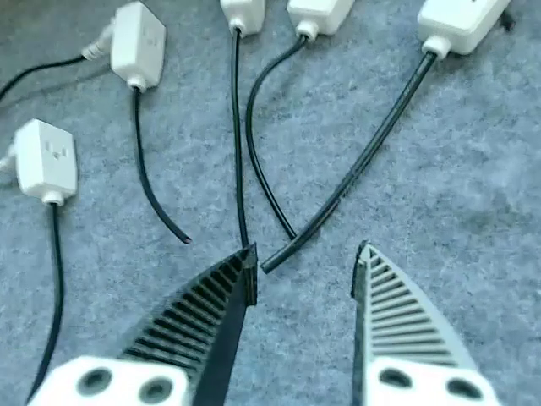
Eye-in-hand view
1. Find the distance between pixel (89,238) and the camera. (in cm)
23.5
2. Find the distance between pixel (328,189) and the camera. (in cm)
18.9
3. Find the distance between pixel (149,106) and the camera. (in cm)
25.2
4. Find the distance between pixel (261,44) and the camera. (in cm)
23.5
